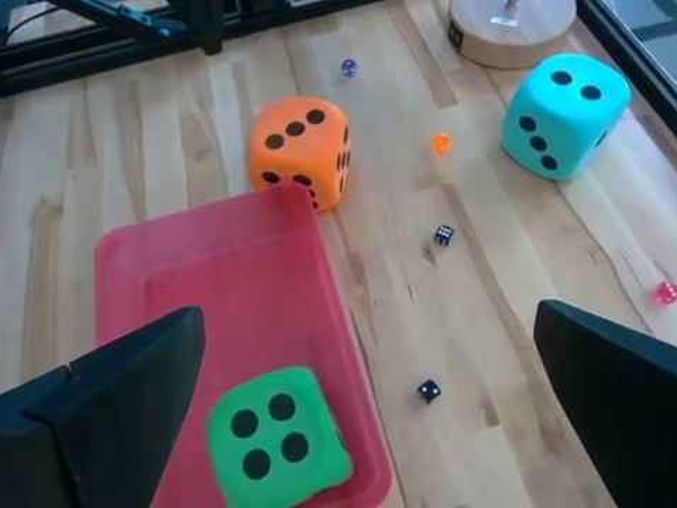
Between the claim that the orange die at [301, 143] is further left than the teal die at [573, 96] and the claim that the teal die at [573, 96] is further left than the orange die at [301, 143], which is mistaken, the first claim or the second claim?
the second claim

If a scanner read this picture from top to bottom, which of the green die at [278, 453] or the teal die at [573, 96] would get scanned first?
the teal die

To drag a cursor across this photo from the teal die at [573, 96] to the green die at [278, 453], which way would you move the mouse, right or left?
left

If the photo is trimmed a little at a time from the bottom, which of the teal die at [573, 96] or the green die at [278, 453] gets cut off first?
the green die

